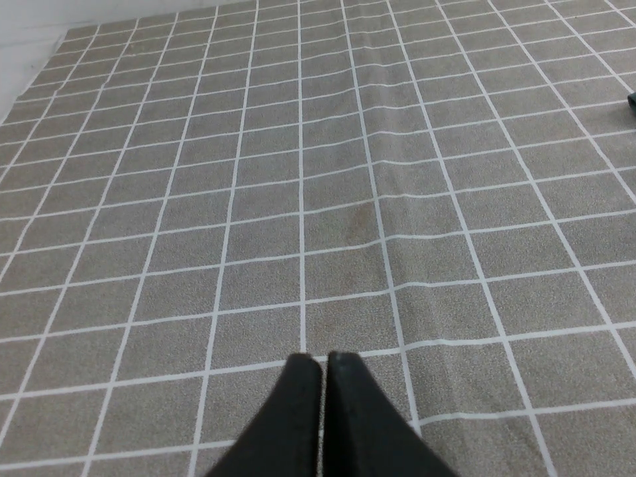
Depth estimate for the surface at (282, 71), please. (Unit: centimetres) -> 55.0 centimetres.
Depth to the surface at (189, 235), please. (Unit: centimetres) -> 38.0 centimetres.
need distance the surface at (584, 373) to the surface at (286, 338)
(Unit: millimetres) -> 138 millimetres.
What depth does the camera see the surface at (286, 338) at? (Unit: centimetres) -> 30.2 centimetres.
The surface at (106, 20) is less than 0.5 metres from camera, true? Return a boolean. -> False
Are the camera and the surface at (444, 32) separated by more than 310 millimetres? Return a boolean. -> True
